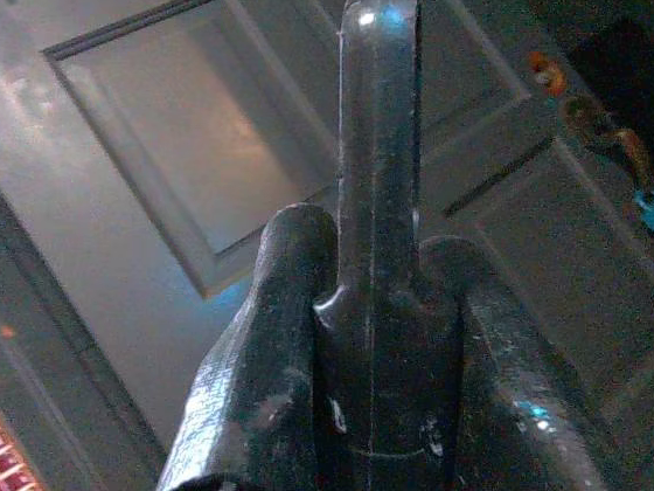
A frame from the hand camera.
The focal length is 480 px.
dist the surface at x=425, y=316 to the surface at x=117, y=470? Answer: About 50.1cm.
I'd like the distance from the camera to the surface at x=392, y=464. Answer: About 7.0cm.
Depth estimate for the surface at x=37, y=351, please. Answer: About 48.4cm.
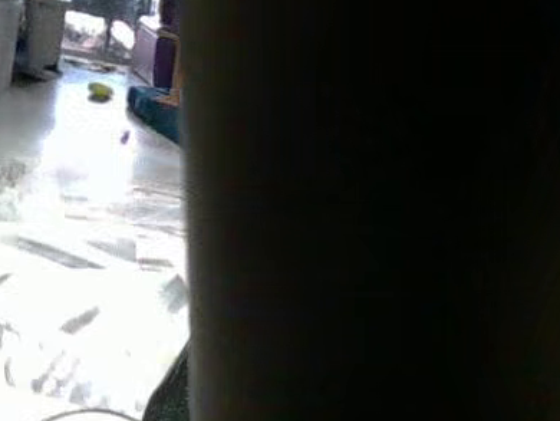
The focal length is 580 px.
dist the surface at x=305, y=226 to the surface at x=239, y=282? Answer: About 1.1cm.
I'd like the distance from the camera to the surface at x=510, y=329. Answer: About 6.8cm.
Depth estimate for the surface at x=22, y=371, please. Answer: About 120.0cm.
